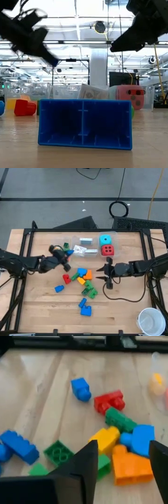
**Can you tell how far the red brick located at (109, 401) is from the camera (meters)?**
0.317

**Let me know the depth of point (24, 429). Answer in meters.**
0.319

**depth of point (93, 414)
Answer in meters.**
0.331

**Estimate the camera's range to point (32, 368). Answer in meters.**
0.469

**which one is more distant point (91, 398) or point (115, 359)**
point (115, 359)

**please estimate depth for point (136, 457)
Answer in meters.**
0.224

